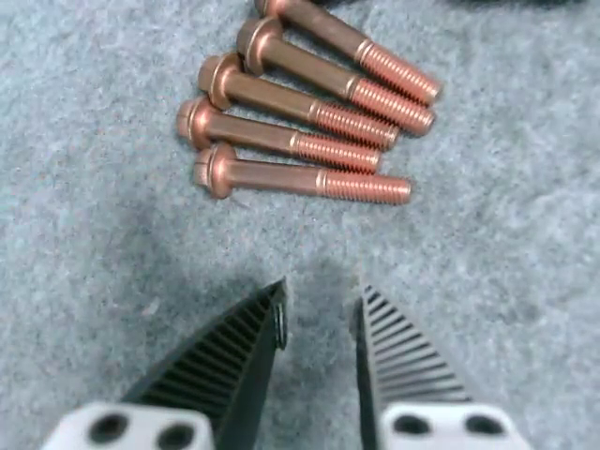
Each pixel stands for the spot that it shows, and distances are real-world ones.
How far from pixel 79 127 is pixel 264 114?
9.0 cm

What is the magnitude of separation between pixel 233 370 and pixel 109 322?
0.315ft

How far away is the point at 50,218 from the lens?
0.19 meters

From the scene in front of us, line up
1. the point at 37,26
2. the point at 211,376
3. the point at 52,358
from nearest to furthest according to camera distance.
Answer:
the point at 211,376
the point at 52,358
the point at 37,26

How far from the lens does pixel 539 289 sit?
120 millimetres

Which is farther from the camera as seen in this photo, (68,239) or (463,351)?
(68,239)

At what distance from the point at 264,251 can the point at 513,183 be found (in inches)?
3.26

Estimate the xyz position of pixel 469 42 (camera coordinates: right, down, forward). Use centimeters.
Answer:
(5.4, -5.8, 13.6)

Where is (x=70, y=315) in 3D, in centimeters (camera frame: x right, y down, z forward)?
(-9.5, 3.8, 17.8)

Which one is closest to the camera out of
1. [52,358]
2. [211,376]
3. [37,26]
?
[211,376]

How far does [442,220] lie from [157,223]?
4.23 inches

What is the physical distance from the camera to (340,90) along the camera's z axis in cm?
14.0

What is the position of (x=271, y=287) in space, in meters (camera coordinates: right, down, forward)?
(-0.008, 0.019, 0.129)

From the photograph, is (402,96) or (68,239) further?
(68,239)

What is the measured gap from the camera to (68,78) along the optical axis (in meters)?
0.19

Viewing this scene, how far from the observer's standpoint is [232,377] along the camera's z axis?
3.71 inches

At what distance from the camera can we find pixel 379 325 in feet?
0.34

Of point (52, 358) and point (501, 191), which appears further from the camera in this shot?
point (52, 358)

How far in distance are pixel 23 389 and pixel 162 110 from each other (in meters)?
0.13

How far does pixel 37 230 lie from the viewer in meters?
0.19

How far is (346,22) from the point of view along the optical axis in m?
0.15

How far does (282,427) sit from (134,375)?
6.2cm

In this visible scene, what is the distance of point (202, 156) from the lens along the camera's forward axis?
14.8 cm
